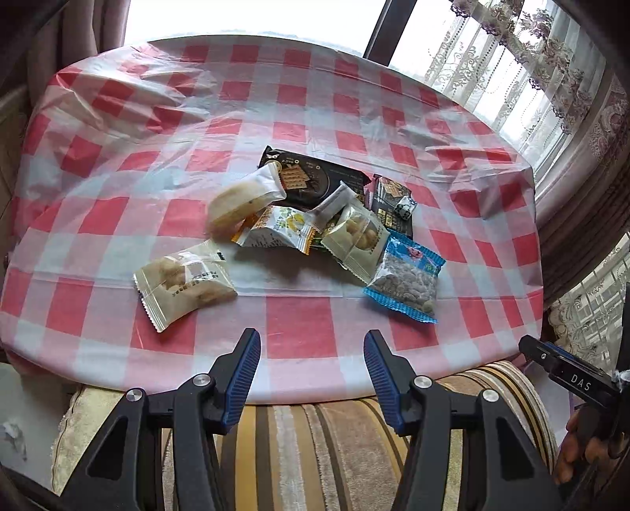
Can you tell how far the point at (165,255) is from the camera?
7.7 in
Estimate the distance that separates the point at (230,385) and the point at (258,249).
6.4 in
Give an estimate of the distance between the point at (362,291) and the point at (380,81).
20.1 in
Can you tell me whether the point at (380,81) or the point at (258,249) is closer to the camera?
the point at (258,249)
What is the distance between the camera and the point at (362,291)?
9.0 in
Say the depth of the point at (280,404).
6.0 in
